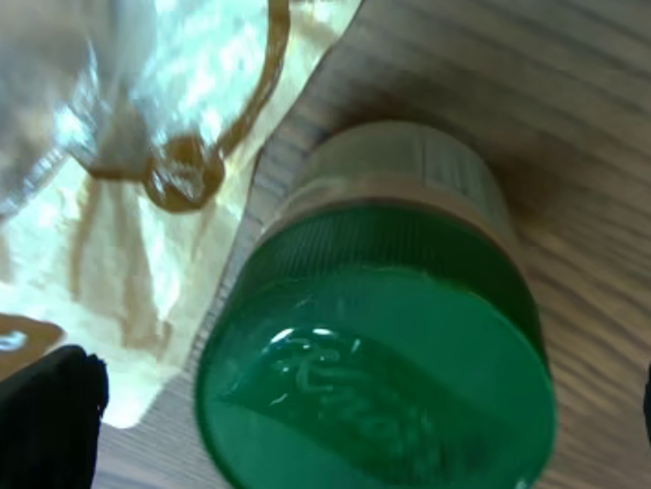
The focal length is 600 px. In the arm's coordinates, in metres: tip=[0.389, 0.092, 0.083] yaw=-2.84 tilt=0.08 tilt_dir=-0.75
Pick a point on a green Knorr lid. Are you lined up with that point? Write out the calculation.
Green Knorr lid: at (377, 394)
Spot straight below the gripper: (385, 372)
Gap right in the image ~ -0.001 m
Gap up in the image ~ -0.004 m
Image right, in the arm's axes = (cos(yaw), sin(yaw)) = (cos(-2.84), sin(-2.84)) = (-0.955, -0.297)
Image up, in the arm's axes = (-sin(yaw), cos(yaw)) = (0.297, -0.955)
Move = gap right * image right + gap up * image up = -0.001 * (-0.955, -0.297) + (-0.004) * (0.297, -0.955) = (0.000, 0.004) m
Target = tip + move = (0.389, 0.092) + (0.000, 0.004) = (0.389, 0.096) m
Distance to move = sqrt(0.000**2 + 0.004**2) = 0.004 m
Lined up (within 0.02 m)? 0.004 < 0.02, so yes
